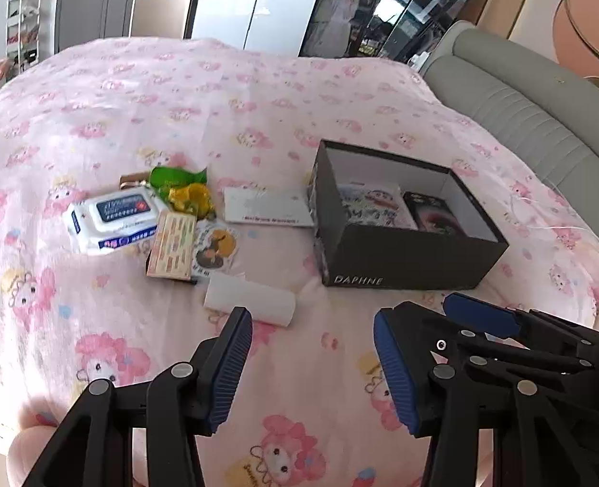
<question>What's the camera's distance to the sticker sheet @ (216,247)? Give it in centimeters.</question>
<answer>37.5 centimeters</answer>
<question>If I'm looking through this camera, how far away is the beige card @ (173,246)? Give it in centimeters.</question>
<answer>34.9 centimeters</answer>
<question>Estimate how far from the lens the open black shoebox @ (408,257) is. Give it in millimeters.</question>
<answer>385 millimeters</answer>
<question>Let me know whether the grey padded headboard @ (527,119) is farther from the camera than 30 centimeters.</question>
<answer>Yes</answer>
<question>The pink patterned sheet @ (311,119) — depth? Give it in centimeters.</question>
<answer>76.8 centimeters</answer>
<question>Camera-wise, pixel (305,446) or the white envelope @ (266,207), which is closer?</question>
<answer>Pixel (305,446)</answer>
